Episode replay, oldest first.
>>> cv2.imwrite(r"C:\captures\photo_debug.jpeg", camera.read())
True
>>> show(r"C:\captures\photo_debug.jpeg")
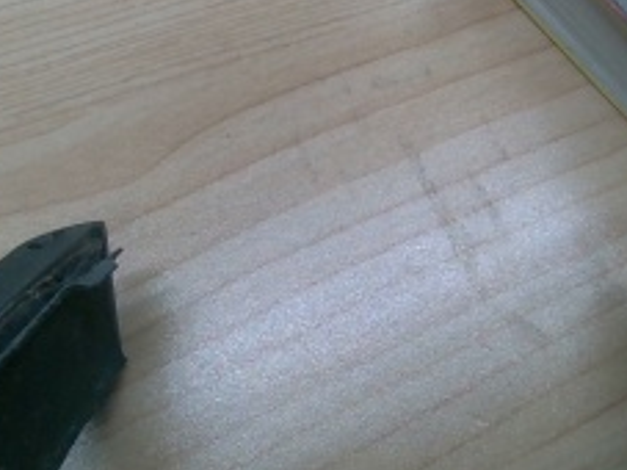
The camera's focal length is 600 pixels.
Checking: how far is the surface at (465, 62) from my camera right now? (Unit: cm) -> 12.1 cm
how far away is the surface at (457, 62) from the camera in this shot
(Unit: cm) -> 12.1 cm
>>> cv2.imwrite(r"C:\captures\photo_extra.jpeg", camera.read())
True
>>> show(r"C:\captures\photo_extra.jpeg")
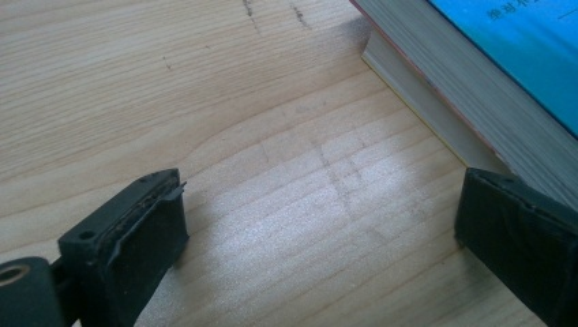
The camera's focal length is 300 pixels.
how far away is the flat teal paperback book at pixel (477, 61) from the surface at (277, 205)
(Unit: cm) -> 7.4 cm
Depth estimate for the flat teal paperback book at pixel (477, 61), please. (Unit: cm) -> 8.3 cm
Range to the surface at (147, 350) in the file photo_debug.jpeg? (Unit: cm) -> 10.1 cm
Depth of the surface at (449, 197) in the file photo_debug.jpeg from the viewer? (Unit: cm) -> 11.0 cm
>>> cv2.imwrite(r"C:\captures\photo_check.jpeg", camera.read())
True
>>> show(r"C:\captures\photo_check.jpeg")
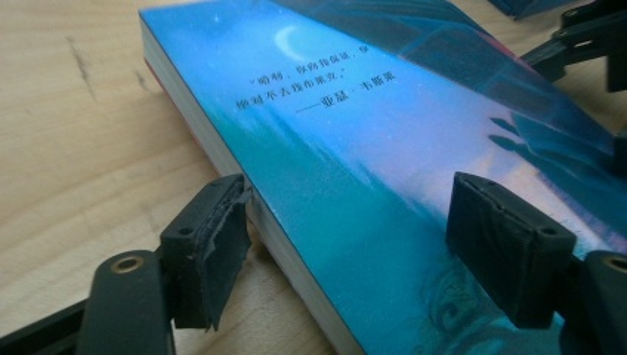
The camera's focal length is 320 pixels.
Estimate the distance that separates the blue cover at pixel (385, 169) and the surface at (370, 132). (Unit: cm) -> 1.7 cm
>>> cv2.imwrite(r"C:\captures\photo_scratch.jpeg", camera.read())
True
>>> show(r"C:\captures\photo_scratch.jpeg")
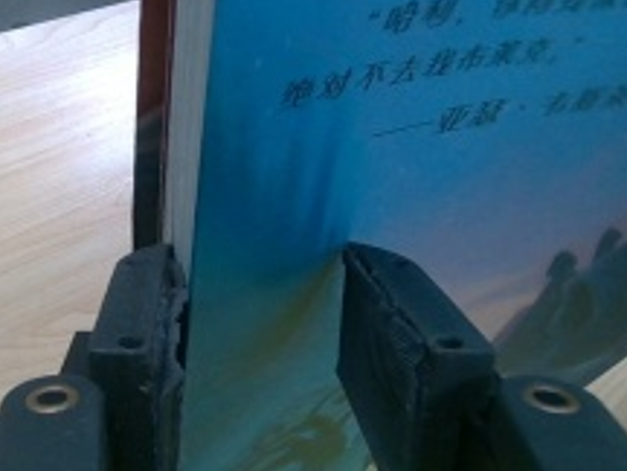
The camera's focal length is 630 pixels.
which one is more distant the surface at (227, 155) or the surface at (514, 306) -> the surface at (514, 306)
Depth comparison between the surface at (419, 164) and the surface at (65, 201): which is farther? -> the surface at (65, 201)
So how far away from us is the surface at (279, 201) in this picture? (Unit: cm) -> 9.4 cm
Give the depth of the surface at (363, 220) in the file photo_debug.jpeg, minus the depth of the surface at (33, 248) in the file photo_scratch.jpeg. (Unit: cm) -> -18.7 cm
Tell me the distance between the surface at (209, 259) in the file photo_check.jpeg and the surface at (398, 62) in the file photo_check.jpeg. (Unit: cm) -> 12.8 cm
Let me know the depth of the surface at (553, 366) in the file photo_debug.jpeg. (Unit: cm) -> 9.9 cm
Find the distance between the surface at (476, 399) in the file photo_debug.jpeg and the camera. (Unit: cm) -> 9.8 cm
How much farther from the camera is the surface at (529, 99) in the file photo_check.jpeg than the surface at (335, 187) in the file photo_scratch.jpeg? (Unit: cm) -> 6.6 cm
